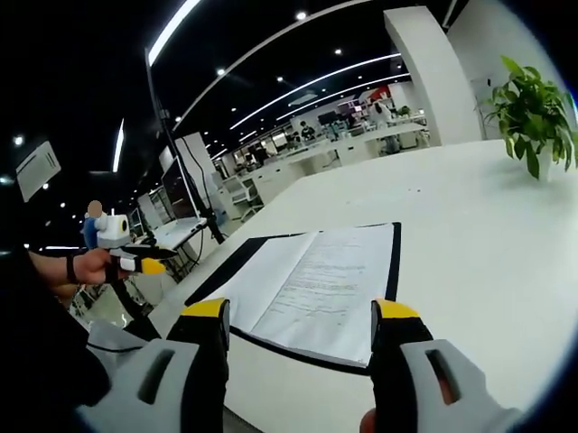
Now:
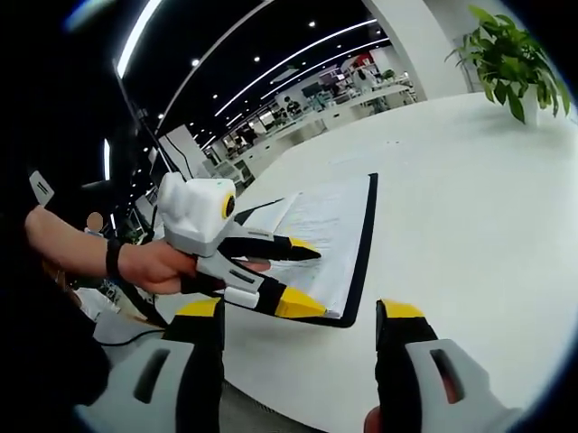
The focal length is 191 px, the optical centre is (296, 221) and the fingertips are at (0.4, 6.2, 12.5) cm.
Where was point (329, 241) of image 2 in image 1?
[354, 289]
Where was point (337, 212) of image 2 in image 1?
[361, 260]
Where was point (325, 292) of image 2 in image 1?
[353, 340]
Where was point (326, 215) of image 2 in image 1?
[350, 261]
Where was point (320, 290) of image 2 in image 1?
[347, 337]
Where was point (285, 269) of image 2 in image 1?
[309, 311]
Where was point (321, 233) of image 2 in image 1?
[346, 279]
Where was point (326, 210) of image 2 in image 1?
[349, 256]
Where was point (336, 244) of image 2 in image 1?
[362, 293]
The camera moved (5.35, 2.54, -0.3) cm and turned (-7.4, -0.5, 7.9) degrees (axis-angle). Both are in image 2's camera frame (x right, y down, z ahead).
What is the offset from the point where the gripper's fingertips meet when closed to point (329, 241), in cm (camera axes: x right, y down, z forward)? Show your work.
Match in image 1: (354, 289)
Lens distortion: too large to triangulate
Depth ≈ 27.9 cm
Right of the camera = (x − centre x) × depth ÷ focal length = (329 − 296) × 27.9 ÷ 191 = 4.8 cm
Down from the camera = (y − centre y) × depth ÷ focal length = (241 − 221) × 27.9 ÷ 191 = 2.9 cm
Offset = (right, down, depth) − fingertips = (4.8, 2.9, 27.9) − (0.4, 6.2, 12.5) = (4.4, -3.3, 15.4) cm
Between the fingers? no
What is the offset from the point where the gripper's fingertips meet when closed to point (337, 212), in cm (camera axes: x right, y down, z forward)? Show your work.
Match in image 1: (361, 260)
Lens distortion: too large to triangulate
Depth ≈ 33.0 cm
Right of the camera = (x − centre x) × depth ÷ focal length = (337 − 296) × 33.0 ÷ 191 = 7.1 cm
Down from the camera = (y − centre y) × depth ÷ focal length = (212 − 221) × 33.0 ÷ 191 = -1.6 cm
Offset = (right, down, depth) − fingertips = (7.1, -1.6, 33.0) − (0.4, 6.2, 12.5) = (6.7, -7.8, 20.5) cm
Between the fingers? no
